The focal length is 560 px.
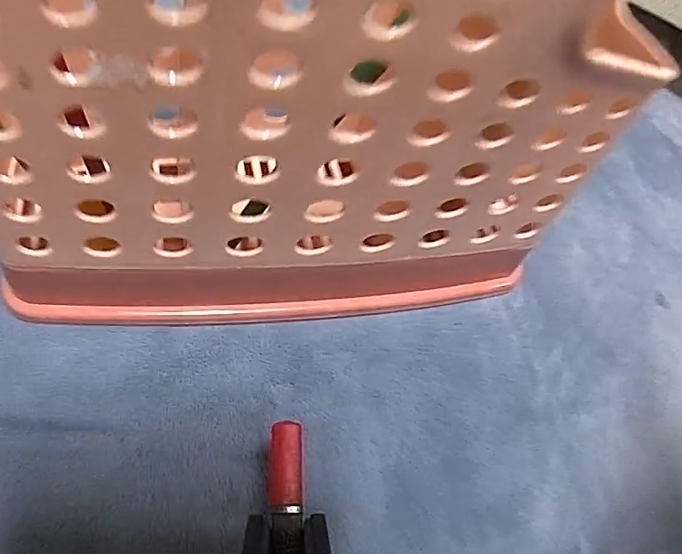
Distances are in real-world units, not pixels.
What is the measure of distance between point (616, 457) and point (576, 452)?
19 millimetres

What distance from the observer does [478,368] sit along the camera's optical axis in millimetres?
180

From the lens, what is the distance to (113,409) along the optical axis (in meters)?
0.14

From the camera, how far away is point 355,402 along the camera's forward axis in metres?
0.16

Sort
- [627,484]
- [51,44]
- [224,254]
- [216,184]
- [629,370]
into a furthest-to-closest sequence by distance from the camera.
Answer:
[629,370], [627,484], [224,254], [216,184], [51,44]

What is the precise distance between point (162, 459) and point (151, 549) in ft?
0.08

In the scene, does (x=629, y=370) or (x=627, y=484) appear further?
(x=629, y=370)

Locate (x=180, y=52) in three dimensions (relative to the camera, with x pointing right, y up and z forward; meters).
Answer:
(-0.029, 0.044, 0.097)

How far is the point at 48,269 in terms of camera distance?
13.9 centimetres

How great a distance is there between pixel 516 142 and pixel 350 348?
81mm

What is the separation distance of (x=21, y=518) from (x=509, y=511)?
0.14 m

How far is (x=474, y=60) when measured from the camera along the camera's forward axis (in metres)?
0.11

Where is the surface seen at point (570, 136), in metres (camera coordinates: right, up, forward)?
(0.062, 0.040, 0.138)

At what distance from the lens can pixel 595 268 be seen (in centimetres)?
22.7

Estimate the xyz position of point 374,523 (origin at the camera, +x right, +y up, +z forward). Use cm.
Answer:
(1.0, -6.7, 14.1)

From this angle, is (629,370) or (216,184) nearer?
(216,184)

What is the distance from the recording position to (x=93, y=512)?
0.12 m

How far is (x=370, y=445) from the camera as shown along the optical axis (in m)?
0.15

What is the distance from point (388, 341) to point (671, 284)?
0.528 feet

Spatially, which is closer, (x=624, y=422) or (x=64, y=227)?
(x=64, y=227)

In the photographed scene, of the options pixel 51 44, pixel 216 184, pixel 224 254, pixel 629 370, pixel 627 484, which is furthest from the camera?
pixel 629 370

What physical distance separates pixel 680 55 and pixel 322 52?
72.1cm

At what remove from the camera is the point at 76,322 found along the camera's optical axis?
154 mm
